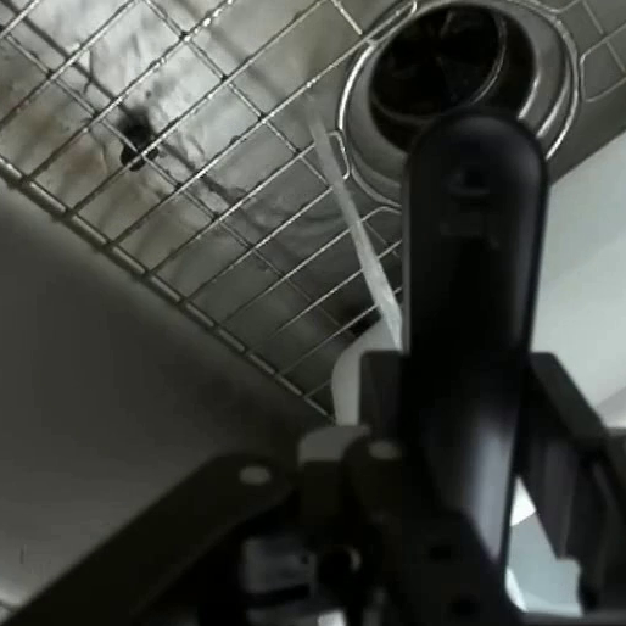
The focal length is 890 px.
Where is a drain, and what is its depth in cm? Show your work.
Location: (471, 49)
Endpoints: (338, 121), (573, 45)
Size in pixels = sqrt((573 - 338)**2 + (121 - 45)**2) = 247 px
True size ~ 11.8 cm
Distance from the camera = focal length * true size / size in pixels = 890 * 11.8 / 247 = 42.5 cm
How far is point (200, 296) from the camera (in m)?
0.480
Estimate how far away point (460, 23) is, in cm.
42.7
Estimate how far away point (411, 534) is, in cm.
9.9
